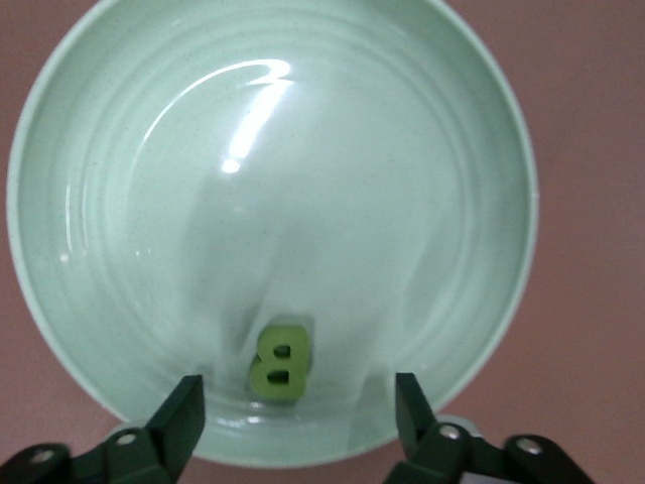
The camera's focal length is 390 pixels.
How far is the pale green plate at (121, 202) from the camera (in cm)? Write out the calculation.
Actual span ~ 19.7 cm
Opposite edges: (9, 233), (534, 233)
Apparent span = 534 - 9 = 525 px
Depth = focal length * actual span / apparent span = 390 * 19.7 / 525 = 14.6 cm
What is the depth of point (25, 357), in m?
0.166
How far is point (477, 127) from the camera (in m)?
0.163
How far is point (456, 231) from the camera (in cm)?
17.8
